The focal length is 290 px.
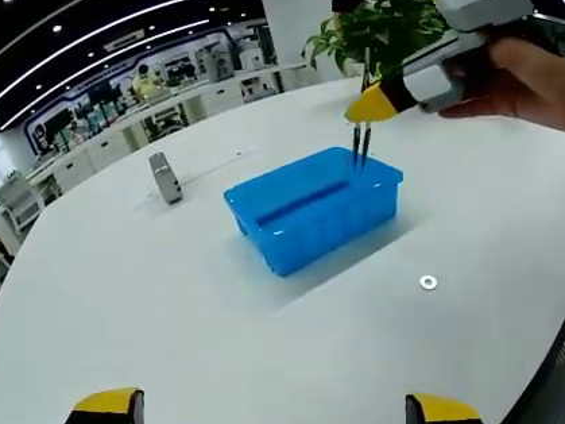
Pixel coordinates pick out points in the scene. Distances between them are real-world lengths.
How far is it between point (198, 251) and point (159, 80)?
5077 mm

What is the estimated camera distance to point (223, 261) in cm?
30.4

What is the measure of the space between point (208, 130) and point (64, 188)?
208.1cm

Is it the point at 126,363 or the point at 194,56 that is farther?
the point at 194,56

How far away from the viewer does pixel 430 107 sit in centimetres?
19.1

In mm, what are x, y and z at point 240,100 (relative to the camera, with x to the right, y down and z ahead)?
(-389, -1074, 2561)

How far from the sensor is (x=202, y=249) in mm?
333

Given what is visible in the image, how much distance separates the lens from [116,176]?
0.74 m

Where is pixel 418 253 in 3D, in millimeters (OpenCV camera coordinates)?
(132, 36, 251)

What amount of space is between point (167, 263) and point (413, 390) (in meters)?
0.29

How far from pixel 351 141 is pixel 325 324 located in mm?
393

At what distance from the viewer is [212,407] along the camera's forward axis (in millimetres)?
167

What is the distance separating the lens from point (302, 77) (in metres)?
3.06

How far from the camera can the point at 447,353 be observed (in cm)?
16.2

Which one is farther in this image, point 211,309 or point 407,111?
point 407,111

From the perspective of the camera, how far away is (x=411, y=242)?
0.27 m

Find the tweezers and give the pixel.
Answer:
(360,146)
